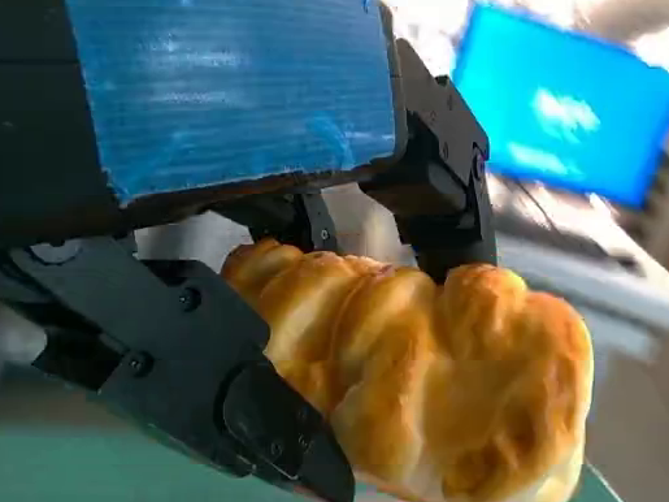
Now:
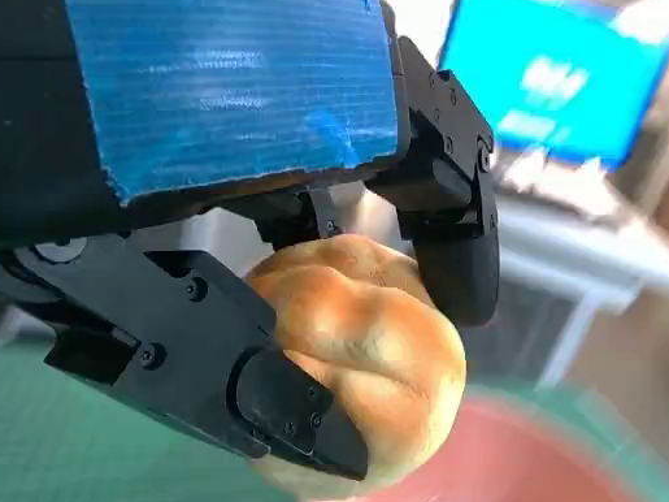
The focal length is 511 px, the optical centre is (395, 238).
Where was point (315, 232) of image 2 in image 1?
on the gripper
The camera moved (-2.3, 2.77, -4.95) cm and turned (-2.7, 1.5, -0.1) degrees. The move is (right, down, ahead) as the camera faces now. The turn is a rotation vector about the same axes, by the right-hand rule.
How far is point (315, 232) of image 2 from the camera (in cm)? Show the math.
Same point in image 1: it moves with the camera, so can't triangulate
Depth: about 15.6 cm
